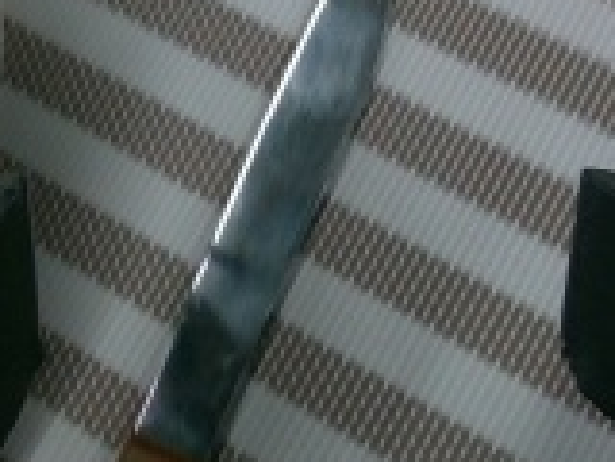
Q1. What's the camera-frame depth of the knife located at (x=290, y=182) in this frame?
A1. ~14.8 centimetres

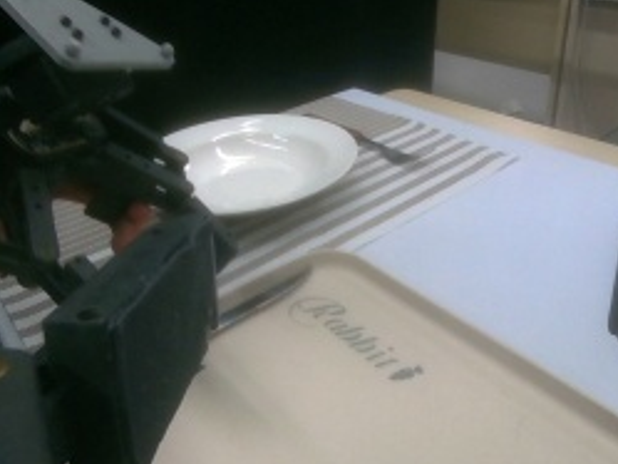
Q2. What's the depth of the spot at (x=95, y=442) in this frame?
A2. ~6.6 centimetres

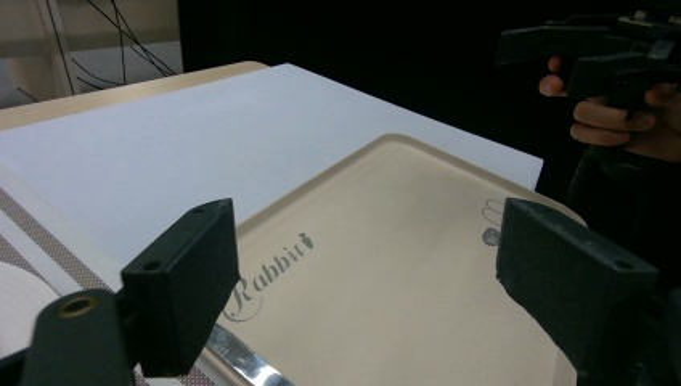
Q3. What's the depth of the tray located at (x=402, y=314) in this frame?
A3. ~26.7 centimetres

